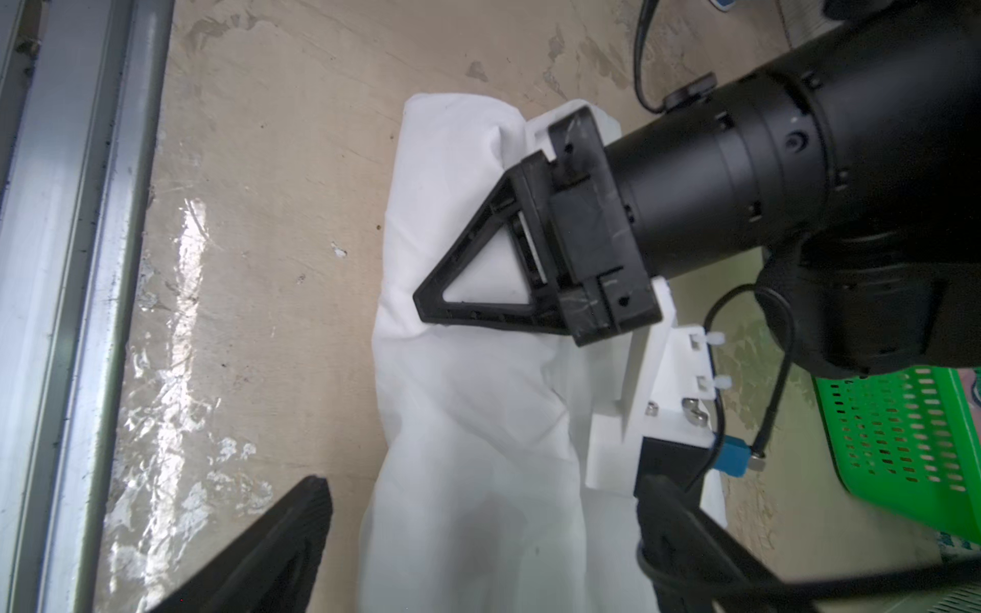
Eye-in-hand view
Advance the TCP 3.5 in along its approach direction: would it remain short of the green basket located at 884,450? Yes.
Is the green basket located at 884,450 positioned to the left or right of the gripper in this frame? Pretty sure it's right.
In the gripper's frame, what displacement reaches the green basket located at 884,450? You'd move 13.5 in to the right, 5.9 in down and 6.1 in forward.
